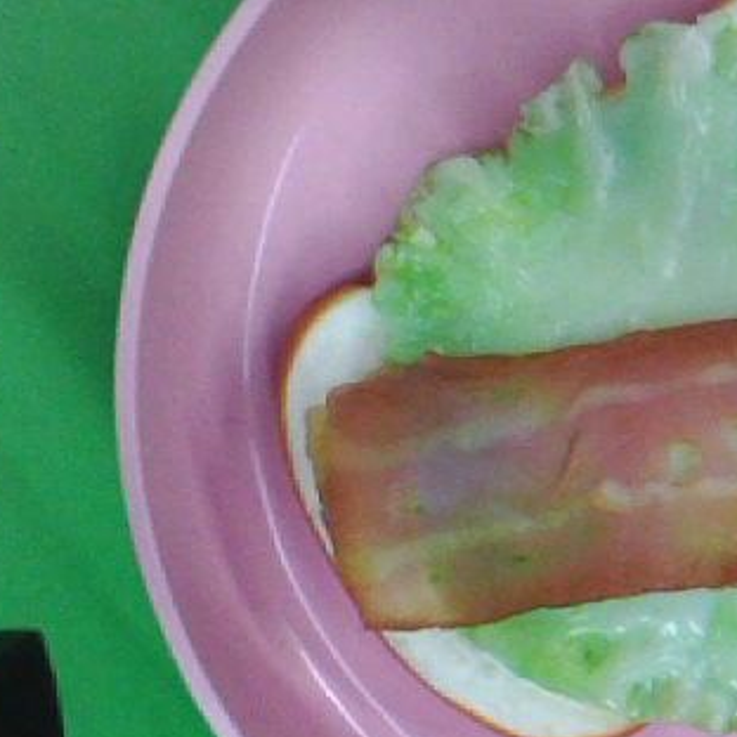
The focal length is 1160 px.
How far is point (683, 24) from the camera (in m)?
0.21
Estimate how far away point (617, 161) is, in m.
0.19
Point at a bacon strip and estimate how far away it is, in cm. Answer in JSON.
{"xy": [721, 452], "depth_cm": 18.0}
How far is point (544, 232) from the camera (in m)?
0.19
